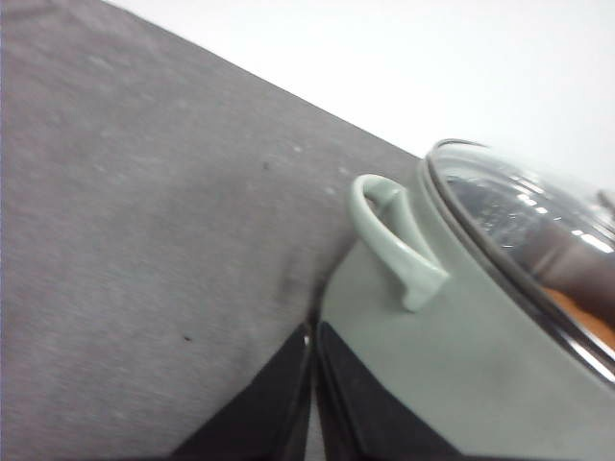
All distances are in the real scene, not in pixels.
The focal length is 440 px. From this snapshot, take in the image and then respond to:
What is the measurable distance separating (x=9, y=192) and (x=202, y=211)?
0.420ft

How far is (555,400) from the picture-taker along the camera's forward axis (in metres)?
0.156

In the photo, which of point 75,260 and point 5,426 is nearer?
point 5,426

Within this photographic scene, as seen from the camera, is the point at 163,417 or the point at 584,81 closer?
the point at 163,417

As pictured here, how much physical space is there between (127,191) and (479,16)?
0.570m

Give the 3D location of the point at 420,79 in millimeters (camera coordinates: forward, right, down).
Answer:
(700, 161, -241)

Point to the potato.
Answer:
[584, 322]

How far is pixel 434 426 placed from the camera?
0.624 ft

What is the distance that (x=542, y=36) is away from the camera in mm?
656

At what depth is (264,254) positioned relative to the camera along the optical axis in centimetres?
34.9

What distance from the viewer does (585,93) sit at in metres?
0.697

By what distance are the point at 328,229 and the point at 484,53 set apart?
439 mm

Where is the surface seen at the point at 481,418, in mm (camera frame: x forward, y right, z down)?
(175, 64, 75)

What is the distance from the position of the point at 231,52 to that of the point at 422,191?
1.881ft

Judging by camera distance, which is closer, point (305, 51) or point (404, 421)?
point (404, 421)

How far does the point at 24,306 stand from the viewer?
22.5 cm

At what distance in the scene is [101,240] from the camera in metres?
0.283

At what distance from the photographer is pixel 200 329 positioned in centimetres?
26.4
